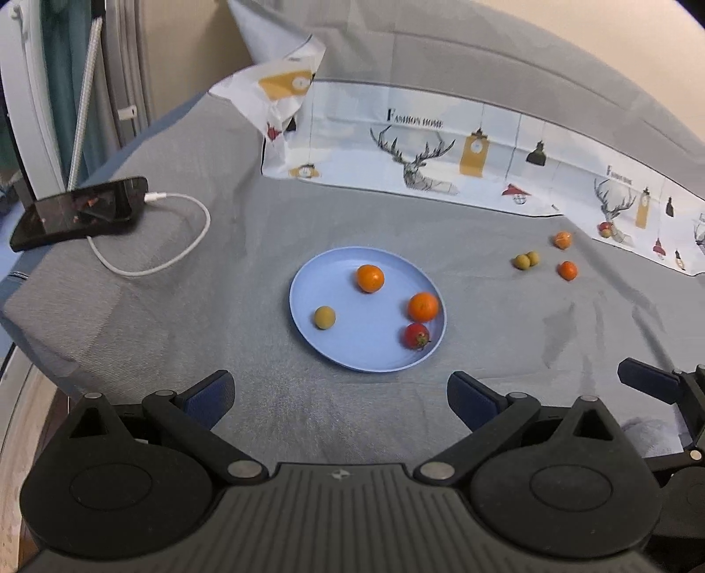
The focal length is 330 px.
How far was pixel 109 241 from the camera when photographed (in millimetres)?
234

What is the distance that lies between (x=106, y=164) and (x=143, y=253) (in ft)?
0.602

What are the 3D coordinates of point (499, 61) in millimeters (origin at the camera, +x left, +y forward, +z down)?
(-337, 519, -508)

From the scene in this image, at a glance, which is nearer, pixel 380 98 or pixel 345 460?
pixel 345 460

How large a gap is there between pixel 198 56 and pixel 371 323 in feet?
2.884

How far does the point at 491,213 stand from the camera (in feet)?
2.001

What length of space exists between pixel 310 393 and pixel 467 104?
65.6 centimetres

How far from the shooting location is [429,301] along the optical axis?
40.3 centimetres

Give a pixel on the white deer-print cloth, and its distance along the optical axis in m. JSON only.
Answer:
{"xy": [414, 145], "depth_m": 0.668}

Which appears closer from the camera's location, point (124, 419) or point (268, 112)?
point (124, 419)

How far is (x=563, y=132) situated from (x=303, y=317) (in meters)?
0.739

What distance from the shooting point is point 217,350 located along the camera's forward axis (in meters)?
0.338

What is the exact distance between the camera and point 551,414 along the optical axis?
8.2 cm

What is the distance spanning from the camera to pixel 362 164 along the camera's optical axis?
0.662 metres

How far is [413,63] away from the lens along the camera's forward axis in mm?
550

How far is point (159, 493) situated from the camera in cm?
4.7

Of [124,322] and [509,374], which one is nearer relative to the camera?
[124,322]

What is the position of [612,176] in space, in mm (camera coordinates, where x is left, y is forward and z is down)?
(-723, 617, -318)
